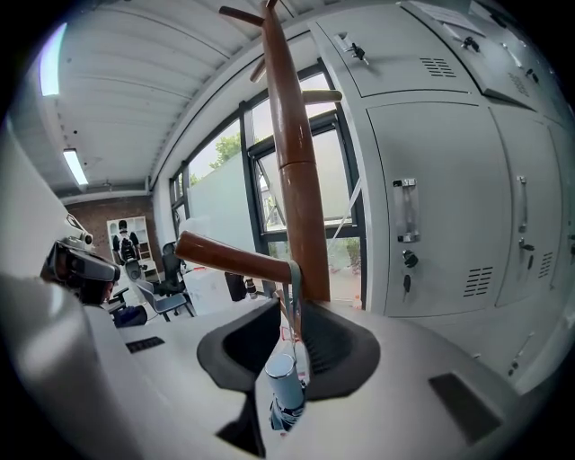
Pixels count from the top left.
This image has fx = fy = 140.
How wide do my fingers need to spread to hold the low peg at pixel x=229, y=256?
Answer:
roughly 0.6 in
How far from the camera would you say the low peg at pixel x=229, y=256 is?
Answer:
roughly 3.1 in
